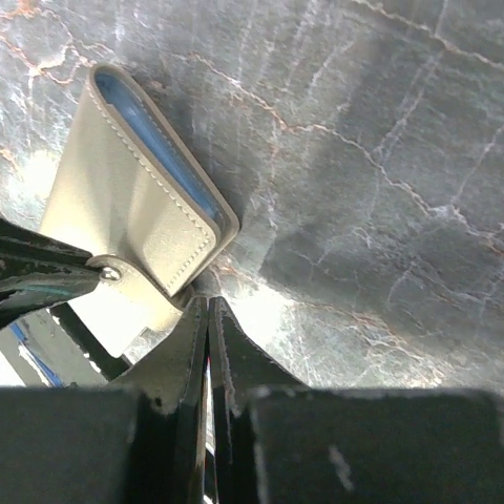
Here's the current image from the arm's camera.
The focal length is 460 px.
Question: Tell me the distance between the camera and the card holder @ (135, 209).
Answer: 15.3 cm

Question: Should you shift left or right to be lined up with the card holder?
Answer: Left

